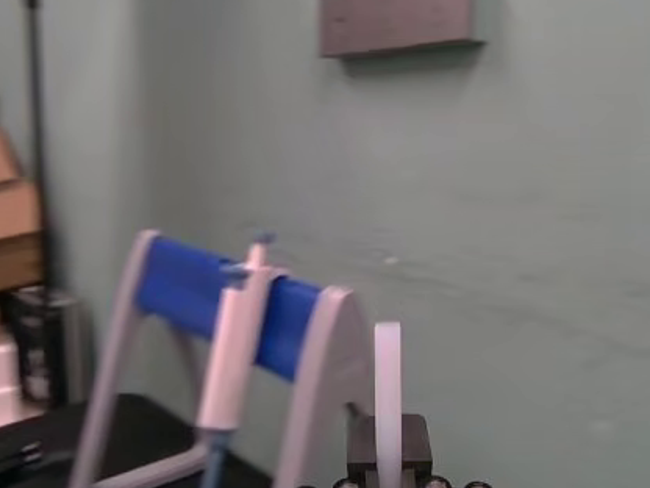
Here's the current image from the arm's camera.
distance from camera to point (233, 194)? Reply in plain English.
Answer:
The distance from the camera to point (233, 194) is 113.3cm.
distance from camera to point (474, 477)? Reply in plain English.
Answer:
The distance from the camera to point (474, 477) is 81.7cm.
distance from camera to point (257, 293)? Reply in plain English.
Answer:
The distance from the camera to point (257, 293) is 45.4cm.
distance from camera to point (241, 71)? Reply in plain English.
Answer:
The distance from the camera to point (241, 71) is 107.2cm.
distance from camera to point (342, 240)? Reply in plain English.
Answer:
The distance from the camera to point (342, 240) is 93.9cm.
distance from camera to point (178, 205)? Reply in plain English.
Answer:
The distance from the camera to point (178, 205) is 127.8cm.
